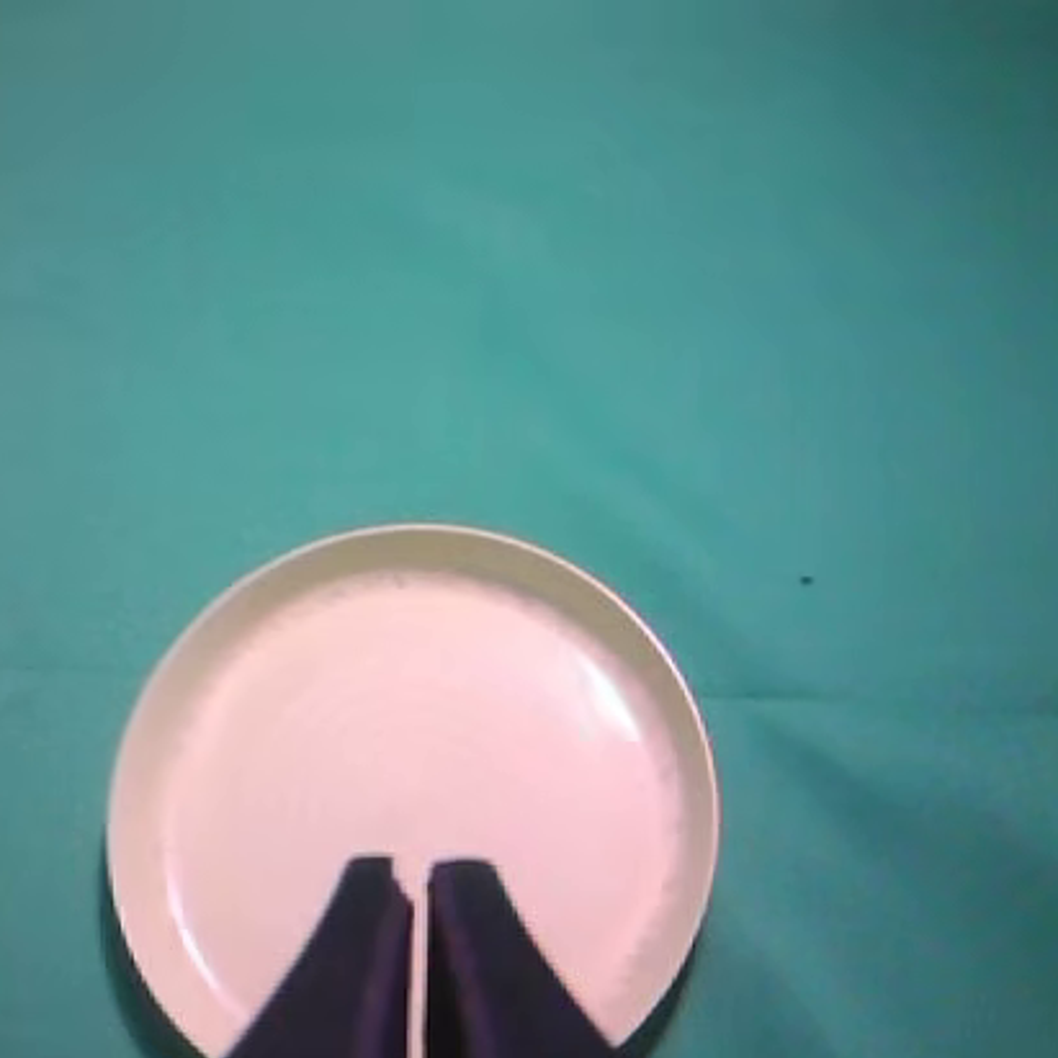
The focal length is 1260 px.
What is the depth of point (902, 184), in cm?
51.6
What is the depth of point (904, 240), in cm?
50.3
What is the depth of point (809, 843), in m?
0.402
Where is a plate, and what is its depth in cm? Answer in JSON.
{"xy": [418, 693], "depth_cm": 43.3}
